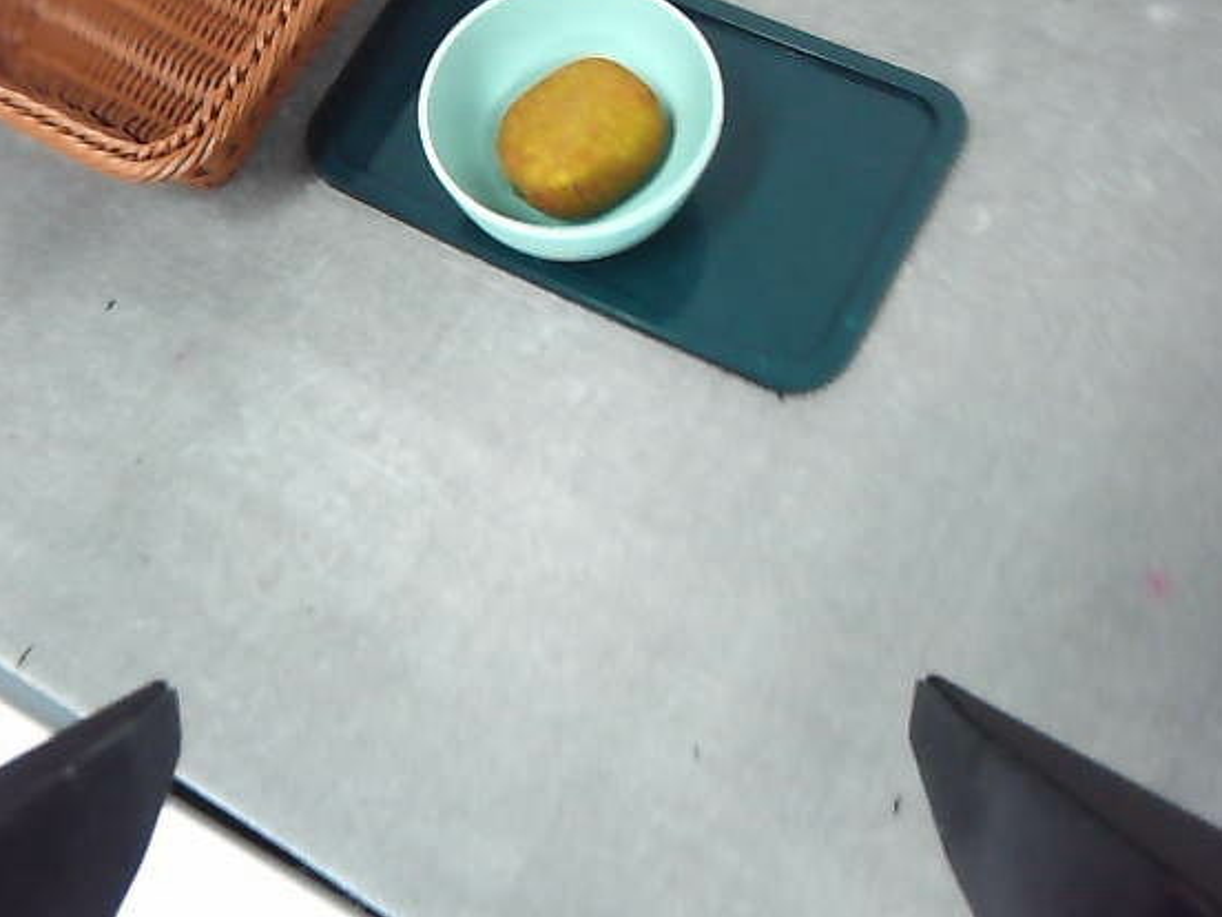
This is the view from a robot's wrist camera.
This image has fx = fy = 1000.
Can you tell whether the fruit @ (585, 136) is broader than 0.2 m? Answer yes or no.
no
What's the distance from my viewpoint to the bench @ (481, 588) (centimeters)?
It's roughly 40.4 cm from the lens.
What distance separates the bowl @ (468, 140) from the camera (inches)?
Somewhere near 16.6 in.
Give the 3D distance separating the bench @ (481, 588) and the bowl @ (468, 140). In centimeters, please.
Looks like 18.8 cm.
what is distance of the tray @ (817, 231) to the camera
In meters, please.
The tray @ (817, 231) sits about 0.432 m away.
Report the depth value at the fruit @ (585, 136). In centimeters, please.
It's 40.4 cm away.
